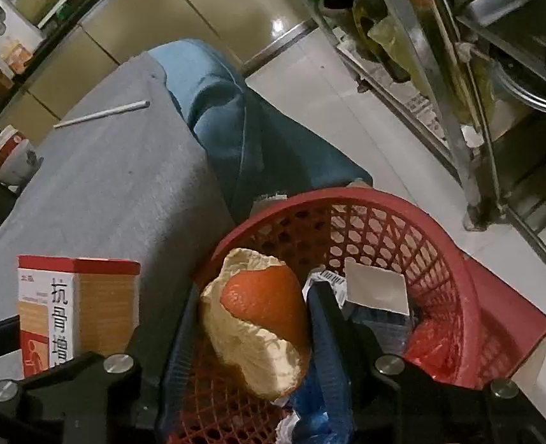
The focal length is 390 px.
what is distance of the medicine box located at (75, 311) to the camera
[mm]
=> 159 mm from the camera.
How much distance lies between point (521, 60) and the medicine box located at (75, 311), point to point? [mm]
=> approx 420 mm
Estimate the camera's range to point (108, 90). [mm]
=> That's 707 mm.
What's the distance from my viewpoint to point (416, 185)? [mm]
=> Roughly 915 mm from the viewpoint.
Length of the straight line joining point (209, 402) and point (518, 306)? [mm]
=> That's roughly 269 mm.
